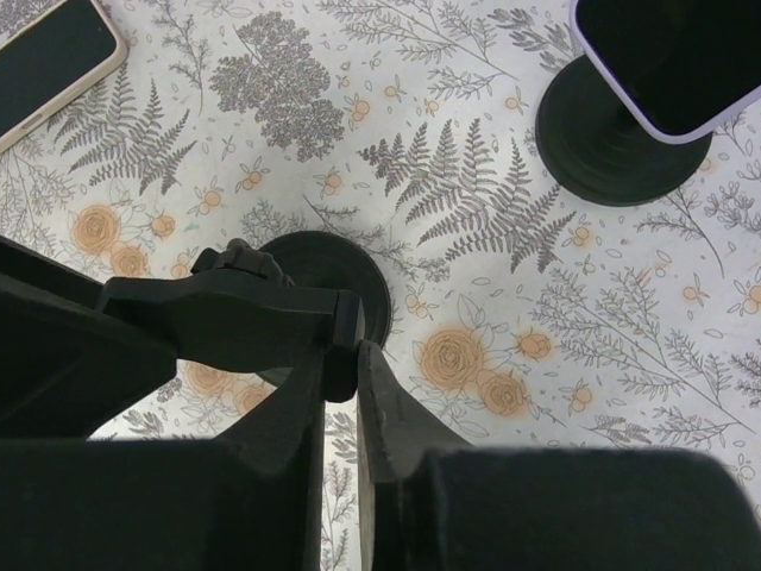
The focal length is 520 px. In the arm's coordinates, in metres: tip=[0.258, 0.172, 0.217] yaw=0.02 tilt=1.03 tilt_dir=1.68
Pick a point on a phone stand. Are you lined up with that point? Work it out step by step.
Phone stand: at (612, 165)
Going straight down, the gripper lands at: (343, 354)
Gap right in the image ~ 0.151 m
Gap up in the image ~ 0.129 m
Image right, in the arm's axes = (cos(yaw), sin(yaw)) = (cos(0.02), sin(0.02)) = (1.000, 0.020)
Image up, in the arm's axes = (-sin(yaw), cos(yaw)) = (-0.020, 1.000)
Move = gap right * image right + gap up * image up = 0.151 * (1.000, 0.020) + 0.129 * (-0.020, 1.000) = (0.148, 0.132) m
Target = tip + move = (0.258, 0.172) + (0.148, 0.132) = (0.406, 0.304) m
Length of the move = sqrt(0.148**2 + 0.132**2) = 0.198 m
Lined up (within 0.02 m)? 0.198 >= 0.02, so no
